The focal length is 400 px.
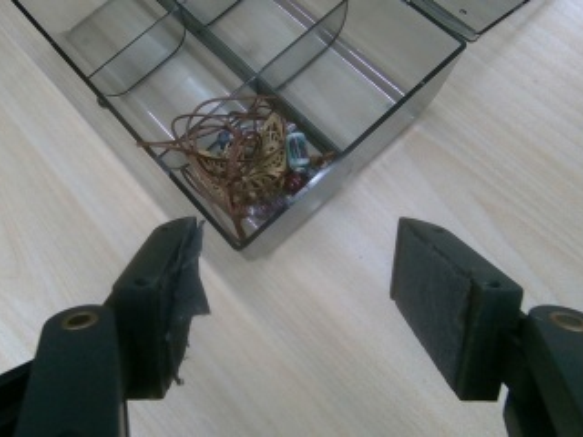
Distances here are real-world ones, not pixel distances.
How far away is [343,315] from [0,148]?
0.20m

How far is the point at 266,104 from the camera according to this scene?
0.19m

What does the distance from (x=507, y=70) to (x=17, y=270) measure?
0.27 metres

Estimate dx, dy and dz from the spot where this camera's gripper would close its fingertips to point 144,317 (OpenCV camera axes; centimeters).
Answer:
(-2.6, 1.1, -4.4)

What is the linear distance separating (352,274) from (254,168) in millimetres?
66

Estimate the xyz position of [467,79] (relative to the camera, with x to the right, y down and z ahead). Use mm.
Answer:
(89, -71, 209)

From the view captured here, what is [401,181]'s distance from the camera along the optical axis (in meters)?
0.20

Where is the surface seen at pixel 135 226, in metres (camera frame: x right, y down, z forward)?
(-0.078, 0.004, 0.192)

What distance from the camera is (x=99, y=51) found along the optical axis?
219mm

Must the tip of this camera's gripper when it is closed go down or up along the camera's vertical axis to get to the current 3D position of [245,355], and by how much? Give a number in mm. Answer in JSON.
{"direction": "down", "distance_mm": 55}

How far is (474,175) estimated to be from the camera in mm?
196

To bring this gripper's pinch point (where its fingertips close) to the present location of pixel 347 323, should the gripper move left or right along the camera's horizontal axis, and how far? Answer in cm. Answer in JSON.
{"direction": "right", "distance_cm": 2.5}

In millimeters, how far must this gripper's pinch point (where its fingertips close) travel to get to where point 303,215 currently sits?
69

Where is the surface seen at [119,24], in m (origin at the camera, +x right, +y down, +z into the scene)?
(-0.101, -0.114, 0.223)

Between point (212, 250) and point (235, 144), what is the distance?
0.171ft

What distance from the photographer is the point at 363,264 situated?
0.609 ft

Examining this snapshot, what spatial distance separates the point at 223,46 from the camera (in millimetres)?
215

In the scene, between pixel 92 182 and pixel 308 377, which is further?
pixel 92 182

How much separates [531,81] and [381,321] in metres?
0.14

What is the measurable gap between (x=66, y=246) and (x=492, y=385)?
19.0 centimetres

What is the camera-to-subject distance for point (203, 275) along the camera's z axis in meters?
0.19

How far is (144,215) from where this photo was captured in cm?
19.4

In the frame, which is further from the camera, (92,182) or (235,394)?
(92,182)

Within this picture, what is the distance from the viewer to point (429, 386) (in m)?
0.17

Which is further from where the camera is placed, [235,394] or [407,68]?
[407,68]
